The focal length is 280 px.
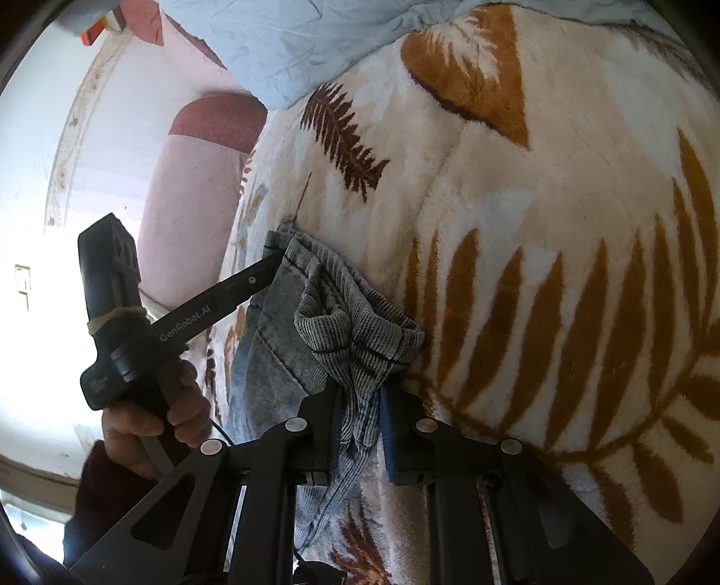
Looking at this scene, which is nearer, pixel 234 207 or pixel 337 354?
pixel 337 354

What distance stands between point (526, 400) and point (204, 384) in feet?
1.758

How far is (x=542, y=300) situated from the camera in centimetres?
7.1

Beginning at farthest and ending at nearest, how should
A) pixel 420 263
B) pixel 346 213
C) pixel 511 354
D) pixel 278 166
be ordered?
pixel 278 166 > pixel 346 213 > pixel 420 263 > pixel 511 354

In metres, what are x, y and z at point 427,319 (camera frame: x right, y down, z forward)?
(0.026, 0.007, 0.103)

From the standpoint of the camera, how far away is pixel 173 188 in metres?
0.403

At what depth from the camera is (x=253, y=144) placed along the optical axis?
410 millimetres

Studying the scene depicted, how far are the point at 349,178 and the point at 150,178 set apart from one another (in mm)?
724

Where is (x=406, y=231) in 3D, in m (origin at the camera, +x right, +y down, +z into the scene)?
(0.021, -0.030, 0.117)

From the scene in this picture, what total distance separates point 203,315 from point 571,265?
0.167 meters

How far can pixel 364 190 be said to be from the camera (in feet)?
0.493

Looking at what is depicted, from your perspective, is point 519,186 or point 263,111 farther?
point 263,111

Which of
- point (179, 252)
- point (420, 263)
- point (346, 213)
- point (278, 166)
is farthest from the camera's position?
point (179, 252)

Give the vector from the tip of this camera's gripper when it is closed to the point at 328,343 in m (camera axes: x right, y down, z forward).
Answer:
(-0.014, -0.018, -0.012)

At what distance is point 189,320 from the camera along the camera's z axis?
13.1 centimetres

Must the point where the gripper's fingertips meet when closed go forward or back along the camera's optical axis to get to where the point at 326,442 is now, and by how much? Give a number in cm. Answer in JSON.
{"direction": "back", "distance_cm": 5.2}

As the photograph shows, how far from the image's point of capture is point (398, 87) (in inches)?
5.31

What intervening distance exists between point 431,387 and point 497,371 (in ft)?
0.088

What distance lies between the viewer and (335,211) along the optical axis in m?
0.170

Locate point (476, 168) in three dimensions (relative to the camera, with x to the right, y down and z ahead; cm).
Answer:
(4.6, -5.1, 9.1)

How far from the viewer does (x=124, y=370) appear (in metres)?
0.103

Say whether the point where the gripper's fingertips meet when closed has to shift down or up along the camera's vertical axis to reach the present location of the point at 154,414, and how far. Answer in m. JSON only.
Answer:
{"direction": "down", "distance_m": 0.035}

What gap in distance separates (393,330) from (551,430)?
0.069 m

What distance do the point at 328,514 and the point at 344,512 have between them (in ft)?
0.050

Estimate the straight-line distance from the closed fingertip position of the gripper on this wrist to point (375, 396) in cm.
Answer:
2.2

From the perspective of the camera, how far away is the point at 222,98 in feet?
1.228

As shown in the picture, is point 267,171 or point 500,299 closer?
point 500,299
